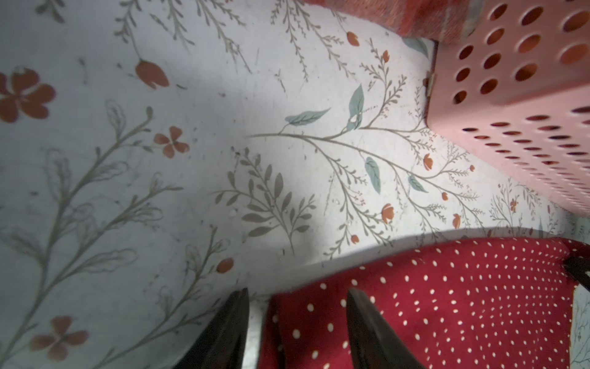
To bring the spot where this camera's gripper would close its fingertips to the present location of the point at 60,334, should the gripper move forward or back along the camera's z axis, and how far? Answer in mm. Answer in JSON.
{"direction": "back", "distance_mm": 22}

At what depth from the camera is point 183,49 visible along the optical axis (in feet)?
0.292

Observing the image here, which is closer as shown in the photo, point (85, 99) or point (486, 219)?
point (85, 99)

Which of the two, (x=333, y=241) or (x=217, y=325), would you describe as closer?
(x=217, y=325)

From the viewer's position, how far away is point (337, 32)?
4.77 inches

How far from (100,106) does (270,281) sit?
0.324 ft

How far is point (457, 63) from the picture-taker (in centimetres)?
13.7

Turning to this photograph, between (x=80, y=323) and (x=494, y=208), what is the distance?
0.950ft

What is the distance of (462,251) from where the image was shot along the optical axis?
0.155 metres

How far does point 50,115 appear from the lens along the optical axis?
0.072 metres

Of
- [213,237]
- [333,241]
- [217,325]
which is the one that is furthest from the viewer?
[333,241]

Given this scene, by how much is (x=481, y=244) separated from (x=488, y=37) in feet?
0.456

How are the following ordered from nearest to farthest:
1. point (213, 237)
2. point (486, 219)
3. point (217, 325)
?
point (217, 325), point (213, 237), point (486, 219)

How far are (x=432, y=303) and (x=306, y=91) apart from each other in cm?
15.2

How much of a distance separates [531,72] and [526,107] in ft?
0.052

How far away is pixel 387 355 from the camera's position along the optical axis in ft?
0.189

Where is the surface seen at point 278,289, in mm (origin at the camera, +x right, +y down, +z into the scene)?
(-8, 50, 106)

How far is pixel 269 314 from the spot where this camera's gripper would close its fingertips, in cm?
1.8

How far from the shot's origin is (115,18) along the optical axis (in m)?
0.080

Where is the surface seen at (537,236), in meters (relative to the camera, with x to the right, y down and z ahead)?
(0.268, 0.054, 0.228)

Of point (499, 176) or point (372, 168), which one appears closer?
point (372, 168)

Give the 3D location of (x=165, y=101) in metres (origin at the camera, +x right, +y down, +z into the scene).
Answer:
(-0.054, -0.032, 0.086)

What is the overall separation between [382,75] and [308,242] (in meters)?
0.111

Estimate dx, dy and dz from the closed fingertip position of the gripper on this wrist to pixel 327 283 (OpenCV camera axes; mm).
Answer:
(18, 0, 17)

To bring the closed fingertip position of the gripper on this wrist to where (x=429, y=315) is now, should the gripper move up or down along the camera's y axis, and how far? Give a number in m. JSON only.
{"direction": "down", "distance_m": 0.032}

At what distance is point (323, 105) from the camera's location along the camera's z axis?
0.117 m

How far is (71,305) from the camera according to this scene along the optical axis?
2.91 inches
